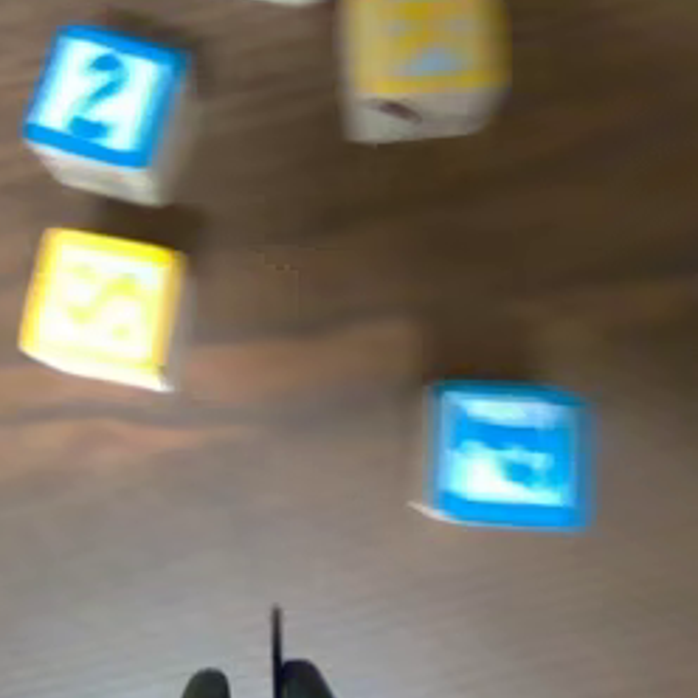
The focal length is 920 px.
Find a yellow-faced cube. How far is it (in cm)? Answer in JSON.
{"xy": [108, 291], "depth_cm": 20.6}
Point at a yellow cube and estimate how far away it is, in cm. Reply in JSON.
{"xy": [426, 43], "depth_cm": 20.7}
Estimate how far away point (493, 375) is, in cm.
23.0
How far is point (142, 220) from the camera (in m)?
0.24
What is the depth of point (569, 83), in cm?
23.5
